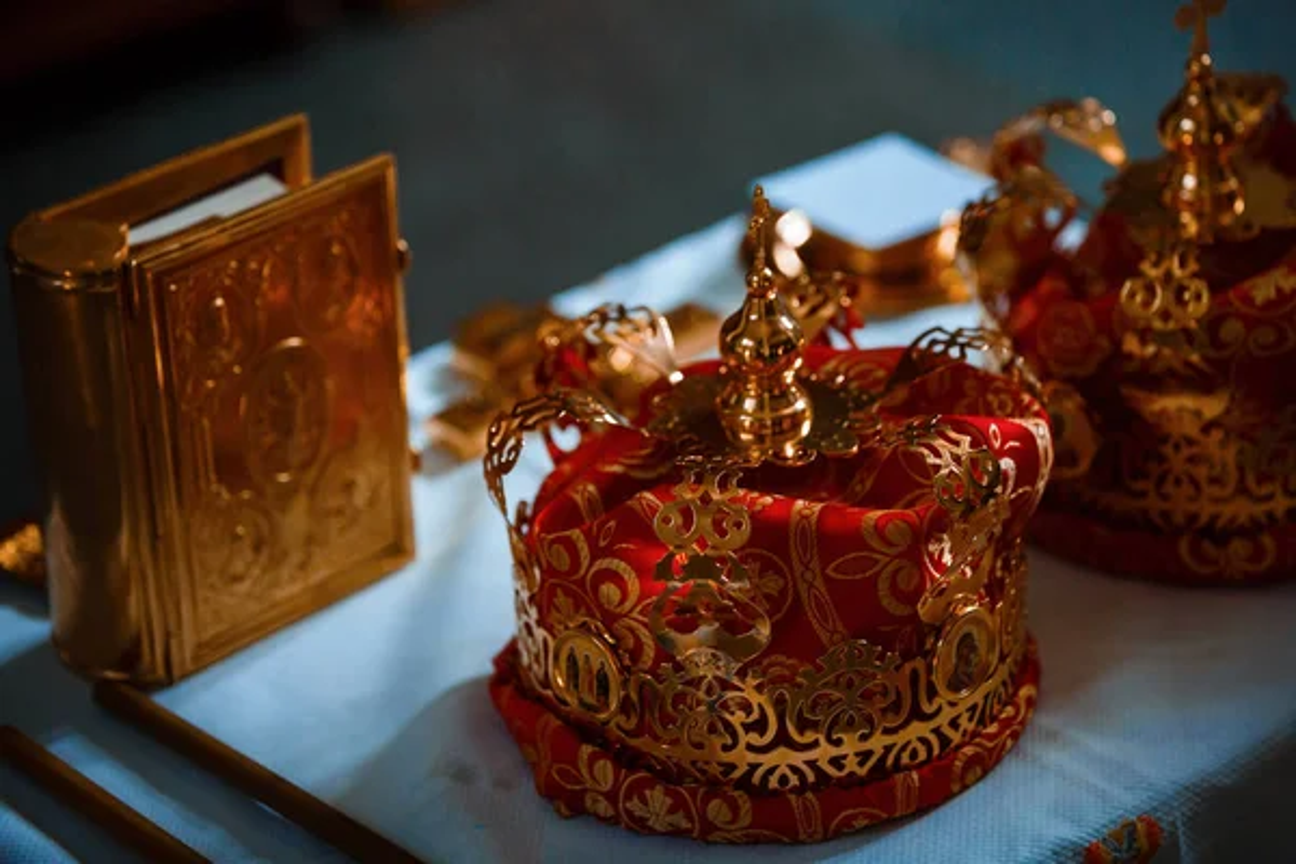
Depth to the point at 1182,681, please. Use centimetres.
Somewhere near 129.3cm.
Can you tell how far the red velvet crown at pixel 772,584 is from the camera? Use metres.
It's 1.183m away.
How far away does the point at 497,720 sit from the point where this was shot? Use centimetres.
Maybe 129.3cm.
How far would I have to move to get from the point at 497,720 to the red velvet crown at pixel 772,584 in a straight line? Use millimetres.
They're about 165mm apart.
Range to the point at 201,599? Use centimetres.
It's roughly 132.2cm from the lens.
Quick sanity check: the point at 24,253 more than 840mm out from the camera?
yes
